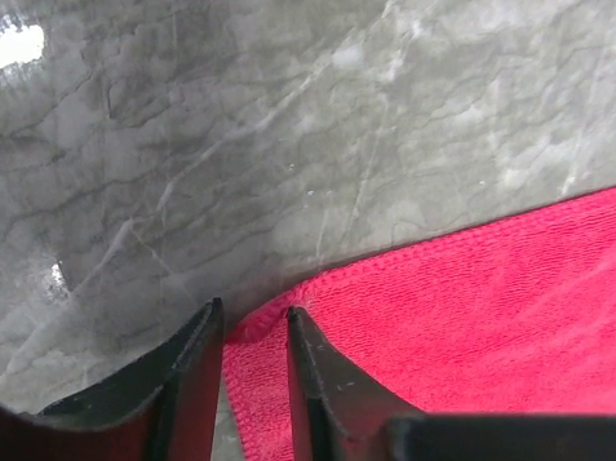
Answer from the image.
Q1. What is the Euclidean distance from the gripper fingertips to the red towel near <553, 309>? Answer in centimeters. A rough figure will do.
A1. Around 12 centimeters, I'd say.

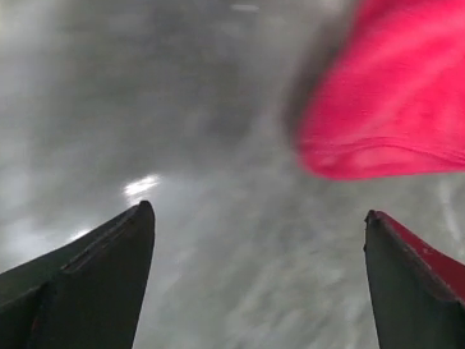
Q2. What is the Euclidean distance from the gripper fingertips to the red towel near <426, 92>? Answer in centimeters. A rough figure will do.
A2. Around 11 centimeters, I'd say.

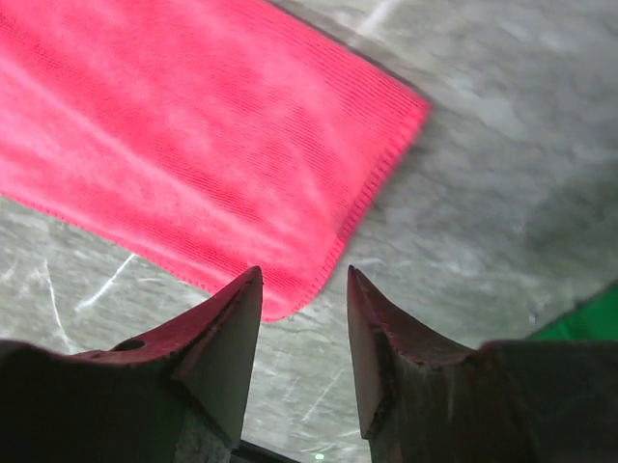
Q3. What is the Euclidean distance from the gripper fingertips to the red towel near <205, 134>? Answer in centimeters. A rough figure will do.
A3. Around 7 centimeters, I'd say.

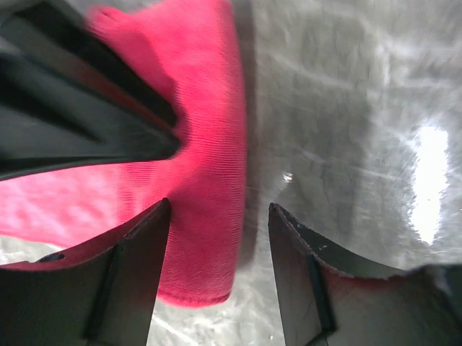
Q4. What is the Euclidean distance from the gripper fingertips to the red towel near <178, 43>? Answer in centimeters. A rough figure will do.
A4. Around 8 centimeters, I'd say.

